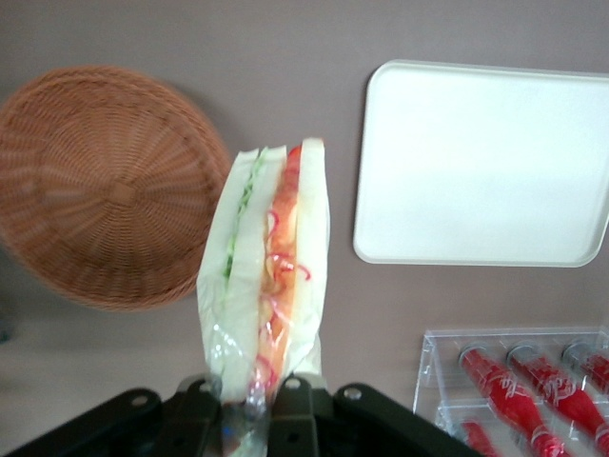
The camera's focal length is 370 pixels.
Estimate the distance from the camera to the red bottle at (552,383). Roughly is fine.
around 0.52 m
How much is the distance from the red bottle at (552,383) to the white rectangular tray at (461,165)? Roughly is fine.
around 0.34 m
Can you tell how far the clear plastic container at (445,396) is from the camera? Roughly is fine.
around 0.61 m
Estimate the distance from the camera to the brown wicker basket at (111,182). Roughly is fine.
around 0.47 m
